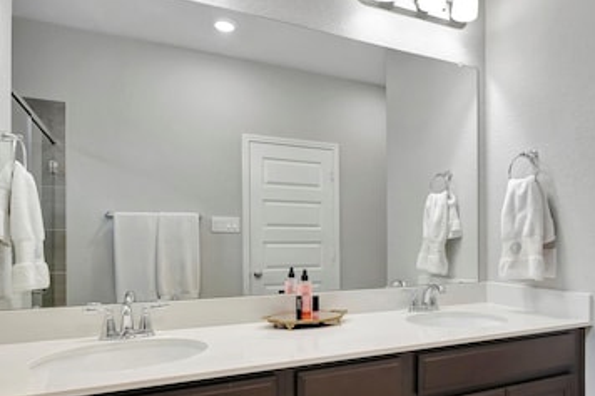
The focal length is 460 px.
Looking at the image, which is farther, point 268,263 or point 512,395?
point 268,263

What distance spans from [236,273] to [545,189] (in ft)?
4.42

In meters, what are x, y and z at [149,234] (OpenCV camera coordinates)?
(-0.51, 0.14, 1.73)

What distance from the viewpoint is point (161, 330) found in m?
1.68

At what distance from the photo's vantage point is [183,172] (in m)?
1.80

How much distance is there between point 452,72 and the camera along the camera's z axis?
227cm

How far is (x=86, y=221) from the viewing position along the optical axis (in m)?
1.67

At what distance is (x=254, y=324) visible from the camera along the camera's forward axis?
1.76 meters

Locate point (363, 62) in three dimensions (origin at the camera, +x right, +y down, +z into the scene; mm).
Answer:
(309, -594, 2098)

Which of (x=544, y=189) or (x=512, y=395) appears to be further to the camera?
(x=544, y=189)

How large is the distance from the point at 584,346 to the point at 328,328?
1024 mm

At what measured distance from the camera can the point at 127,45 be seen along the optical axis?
5.82 ft

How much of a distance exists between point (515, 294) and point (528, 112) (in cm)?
84

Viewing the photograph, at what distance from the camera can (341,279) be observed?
6.42ft

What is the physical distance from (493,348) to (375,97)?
1.19m

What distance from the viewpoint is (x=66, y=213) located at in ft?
5.43

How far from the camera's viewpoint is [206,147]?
1831 millimetres

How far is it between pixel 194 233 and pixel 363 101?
3.04 ft

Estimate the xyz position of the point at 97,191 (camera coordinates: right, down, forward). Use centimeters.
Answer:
(-67, -1, 169)

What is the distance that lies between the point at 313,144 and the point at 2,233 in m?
1.11
